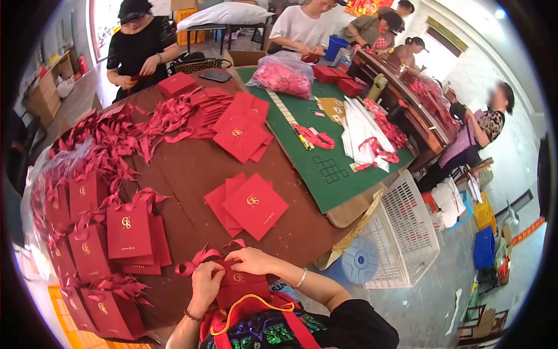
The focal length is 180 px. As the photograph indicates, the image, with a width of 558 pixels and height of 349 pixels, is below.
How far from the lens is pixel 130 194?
16.54 inches

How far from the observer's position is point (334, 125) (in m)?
0.803

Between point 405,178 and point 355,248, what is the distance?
2.276 feet

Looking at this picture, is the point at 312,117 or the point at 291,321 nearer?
the point at 291,321

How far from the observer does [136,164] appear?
0.475 metres

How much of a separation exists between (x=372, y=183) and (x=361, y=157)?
122 millimetres

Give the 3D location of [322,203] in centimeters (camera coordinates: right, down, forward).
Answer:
(14.0, 8.7, 56.9)

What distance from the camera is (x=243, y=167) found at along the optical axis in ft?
1.897

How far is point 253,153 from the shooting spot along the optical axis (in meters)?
0.598

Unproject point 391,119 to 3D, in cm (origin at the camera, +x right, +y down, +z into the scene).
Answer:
(80.5, -41.3, 105.5)

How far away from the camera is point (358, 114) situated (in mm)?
898

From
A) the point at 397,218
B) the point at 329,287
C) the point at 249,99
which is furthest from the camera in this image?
the point at 397,218

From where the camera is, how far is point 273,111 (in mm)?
736

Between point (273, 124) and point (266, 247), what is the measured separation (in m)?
0.464

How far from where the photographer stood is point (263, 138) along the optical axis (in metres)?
0.619

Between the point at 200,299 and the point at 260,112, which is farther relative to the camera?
the point at 260,112

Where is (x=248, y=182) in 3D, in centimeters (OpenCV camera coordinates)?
(-8.7, 1.4, 50.9)

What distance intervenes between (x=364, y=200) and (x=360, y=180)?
9.2 cm

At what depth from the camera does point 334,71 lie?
1076 millimetres

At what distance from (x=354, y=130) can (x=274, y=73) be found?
48.1 cm

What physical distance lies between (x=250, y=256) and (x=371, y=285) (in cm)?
101.4

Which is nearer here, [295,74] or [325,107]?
[295,74]

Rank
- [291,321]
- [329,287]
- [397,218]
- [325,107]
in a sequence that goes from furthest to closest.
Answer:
[397,218], [325,107], [329,287], [291,321]
